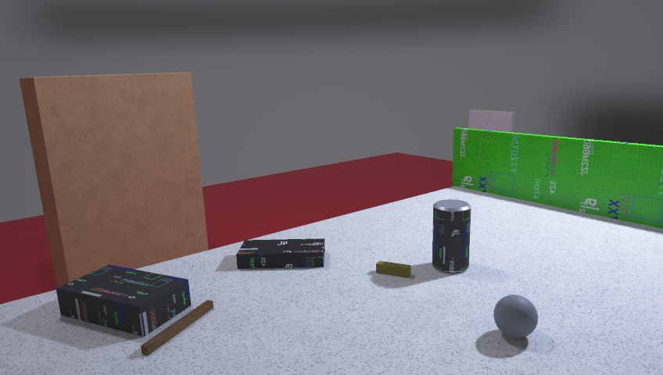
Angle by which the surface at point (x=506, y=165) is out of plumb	0°
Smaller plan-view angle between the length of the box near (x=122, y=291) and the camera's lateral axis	24°
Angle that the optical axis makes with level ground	14°
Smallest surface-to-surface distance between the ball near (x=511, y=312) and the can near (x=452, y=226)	0.178 metres
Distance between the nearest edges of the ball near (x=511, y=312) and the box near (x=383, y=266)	0.198 metres
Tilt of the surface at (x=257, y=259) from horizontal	90°
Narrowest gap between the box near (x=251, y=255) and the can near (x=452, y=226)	0.203 metres
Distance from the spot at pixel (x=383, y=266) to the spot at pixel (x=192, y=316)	0.339 metres
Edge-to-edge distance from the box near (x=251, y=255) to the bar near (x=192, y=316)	0.151 metres
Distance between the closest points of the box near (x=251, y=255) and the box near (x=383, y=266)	0.102 metres
